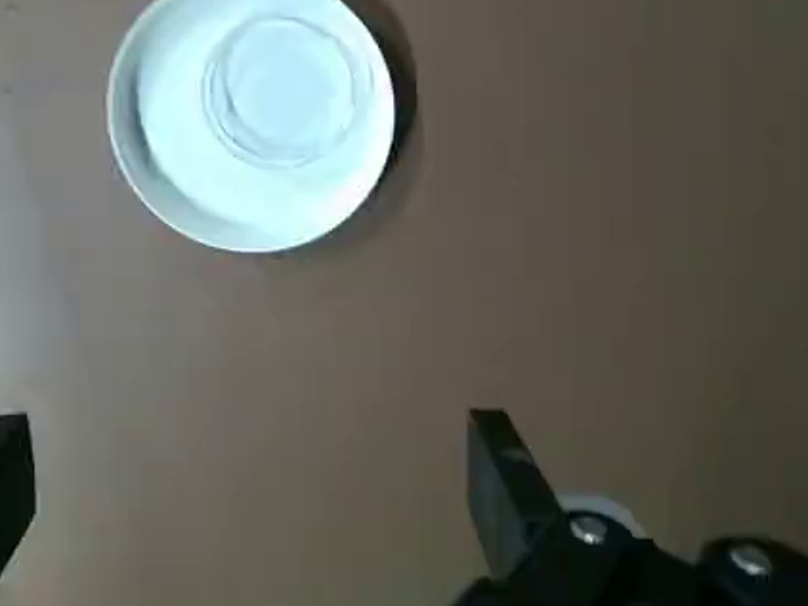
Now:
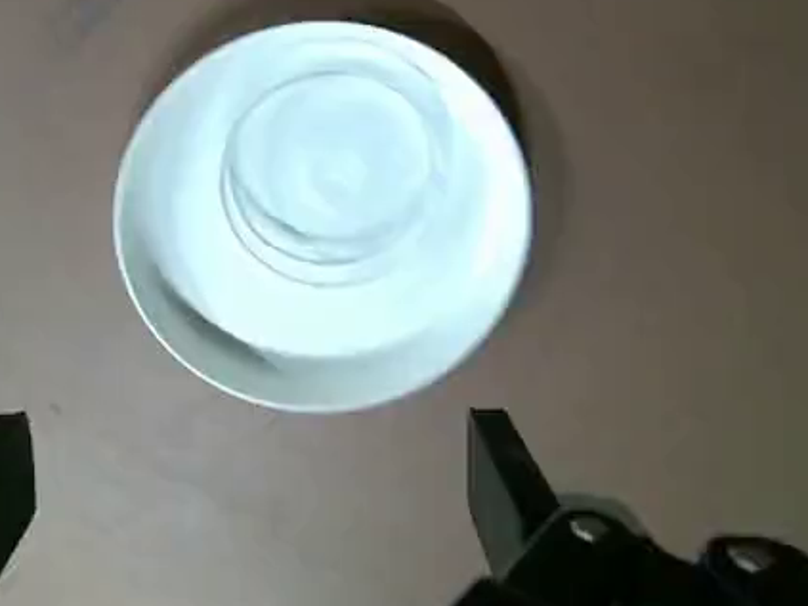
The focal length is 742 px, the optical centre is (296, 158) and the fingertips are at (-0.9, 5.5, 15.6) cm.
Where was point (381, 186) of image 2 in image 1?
[297, 121]
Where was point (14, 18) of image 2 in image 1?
out of view
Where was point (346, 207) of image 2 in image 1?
[270, 117]
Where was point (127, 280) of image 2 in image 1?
[118, 57]
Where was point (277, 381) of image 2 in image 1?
[153, 191]
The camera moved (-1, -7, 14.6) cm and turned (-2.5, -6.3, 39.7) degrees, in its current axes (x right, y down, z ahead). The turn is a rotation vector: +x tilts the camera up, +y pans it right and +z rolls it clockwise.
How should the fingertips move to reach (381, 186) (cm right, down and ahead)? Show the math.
In image 1: (297, 121)
Lens distortion: small
With the camera's turn undone = (297, 121) rotated by (2.5, 6.3, -39.7) degrees = (338, 71)
Parallax in y = 71 - 186 = -115 px
Pixels from centre = 71 - 158 = -87 px
Depth = (focal length · move down - pixels from centre · move ahead) / parallax = (742 · (-7) - (-87) · 14.6) / (-115) = (-5194 - (-1270.2)) / (-115) = -3923.8 / (-115) = 34.1 cm
Right of the camera = (x - centre x) · depth / focal length = (381 - 296) · 34.1 / 742 = 3.9 cm
Down from the camera = (y - centre y) · depth / focal length = (186 - 158) · 34.1 / 742 = 1.3 cm
Offset = (right, down, depth) - fingertips = (3.9, 1.3, 34.1) - (-0.9, 5.5, 15.6) = (4.8, -4.2, 18.5) cm
Between the fingers? no
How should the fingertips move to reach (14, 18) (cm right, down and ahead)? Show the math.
In image 1: out of view, so can't triangulate
Estimated depth ≈ 32.0 cm
Right of the camera ≈ -12.3 cm
Down from the camera ≈ -6.1 cm
Offset = (right, down, depth) - fingertips = (-12.3, -6.1, 32.0) - (-0.9, 5.5, 15.6) = (-11.4, -11.6, 16.4) cm
Between the fingers? no
